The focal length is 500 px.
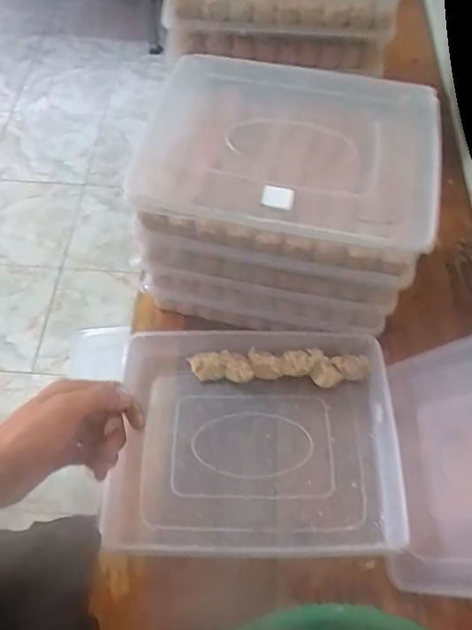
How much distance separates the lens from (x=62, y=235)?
6.162 ft

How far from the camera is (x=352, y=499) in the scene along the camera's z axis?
64.6cm

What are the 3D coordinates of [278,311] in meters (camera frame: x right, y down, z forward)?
(0.061, -0.006, 0.712)

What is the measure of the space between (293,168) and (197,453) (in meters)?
0.398

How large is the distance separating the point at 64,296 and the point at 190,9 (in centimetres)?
117.1

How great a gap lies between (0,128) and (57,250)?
2.473 feet

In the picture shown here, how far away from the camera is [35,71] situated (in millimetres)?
2282

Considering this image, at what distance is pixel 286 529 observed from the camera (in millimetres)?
634

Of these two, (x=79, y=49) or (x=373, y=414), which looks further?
(x=79, y=49)

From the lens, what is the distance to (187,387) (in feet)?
2.379

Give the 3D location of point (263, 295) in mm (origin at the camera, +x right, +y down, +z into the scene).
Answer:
(38, -26, 686)

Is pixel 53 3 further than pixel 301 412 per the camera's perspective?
Yes

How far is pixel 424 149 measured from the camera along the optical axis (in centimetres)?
61.2

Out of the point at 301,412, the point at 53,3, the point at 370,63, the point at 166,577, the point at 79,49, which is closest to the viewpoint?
the point at 166,577

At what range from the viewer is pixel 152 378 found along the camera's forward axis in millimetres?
731

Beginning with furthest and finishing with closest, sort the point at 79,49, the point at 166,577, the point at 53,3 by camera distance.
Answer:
the point at 79,49 → the point at 53,3 → the point at 166,577

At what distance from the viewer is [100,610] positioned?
594 millimetres

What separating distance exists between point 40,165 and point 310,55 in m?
1.554

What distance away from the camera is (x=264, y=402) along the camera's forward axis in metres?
0.712

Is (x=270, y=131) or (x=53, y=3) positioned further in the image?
(x=53, y=3)

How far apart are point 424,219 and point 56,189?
1721mm

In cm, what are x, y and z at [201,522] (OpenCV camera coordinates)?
(-4.5, 26.6, 63.8)

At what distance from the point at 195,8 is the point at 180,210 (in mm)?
357
